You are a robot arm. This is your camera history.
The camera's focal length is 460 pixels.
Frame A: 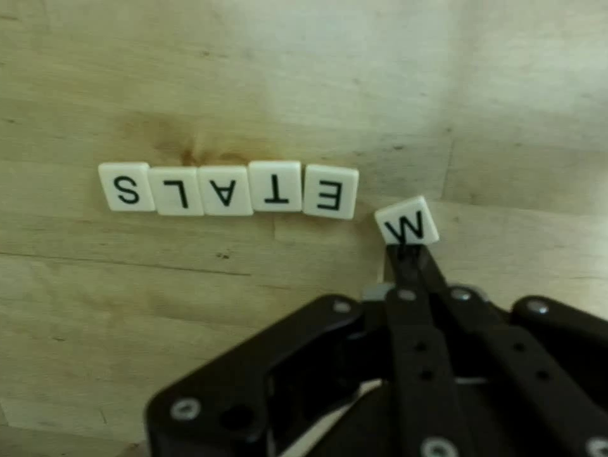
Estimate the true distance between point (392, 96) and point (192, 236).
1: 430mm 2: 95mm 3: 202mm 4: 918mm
2
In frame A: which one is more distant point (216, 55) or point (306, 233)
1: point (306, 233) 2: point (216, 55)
1
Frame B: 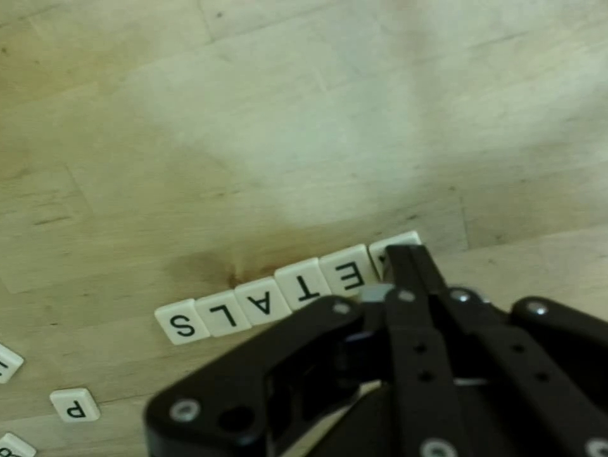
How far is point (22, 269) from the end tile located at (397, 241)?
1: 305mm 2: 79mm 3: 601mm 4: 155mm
4
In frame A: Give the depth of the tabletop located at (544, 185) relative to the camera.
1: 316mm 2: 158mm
2
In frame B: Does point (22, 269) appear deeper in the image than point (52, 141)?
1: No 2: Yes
2
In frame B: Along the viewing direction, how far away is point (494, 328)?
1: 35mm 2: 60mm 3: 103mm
3
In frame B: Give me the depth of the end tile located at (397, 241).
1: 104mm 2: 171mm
2
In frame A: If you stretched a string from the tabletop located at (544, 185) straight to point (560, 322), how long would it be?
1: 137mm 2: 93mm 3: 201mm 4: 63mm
4
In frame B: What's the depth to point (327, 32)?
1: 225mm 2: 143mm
2
